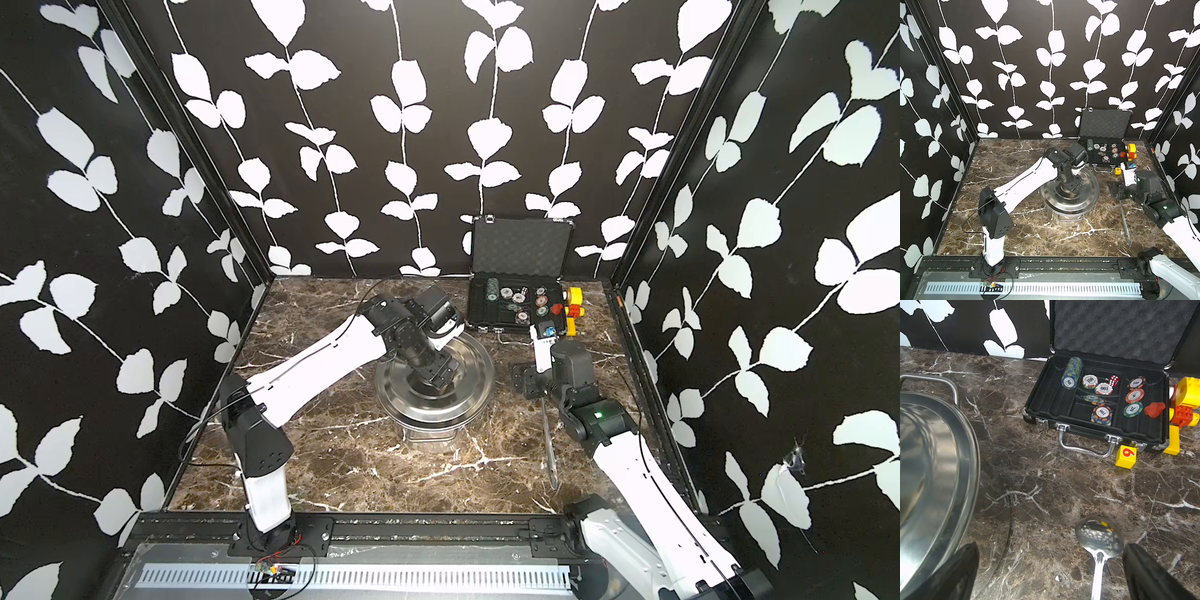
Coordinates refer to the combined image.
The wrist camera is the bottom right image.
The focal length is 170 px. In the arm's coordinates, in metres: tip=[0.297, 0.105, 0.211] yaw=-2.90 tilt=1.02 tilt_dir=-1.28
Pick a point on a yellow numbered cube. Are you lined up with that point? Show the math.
Yellow numbered cube: at (1126, 455)
Spot straight below the gripper: (1059, 559)
Gap right in the image ≈ 0.123 m
Gap up in the image ≈ 0.148 m
Image right, in the arm's axes = (cos(yaw), sin(yaw)) = (cos(-2.90), sin(-2.90)) = (-0.971, -0.239)
Image up, in the arm's axes = (-sin(yaw), cos(yaw)) = (0.239, -0.971)
Move = gap right × image right + gap up × image up = 0.123 × (-0.971, -0.239) + 0.148 × (0.239, -0.971) = (-0.084, -0.173) m
New position = tip + move = (0.297, 0.105) + (-0.084, -0.173) = (0.213, -0.068) m
Distance to move = √((-0.084)² + (-0.173)²) = 0.192 m
Lined up (within 0.02 m)? 0.192 ≥ 0.02, so no
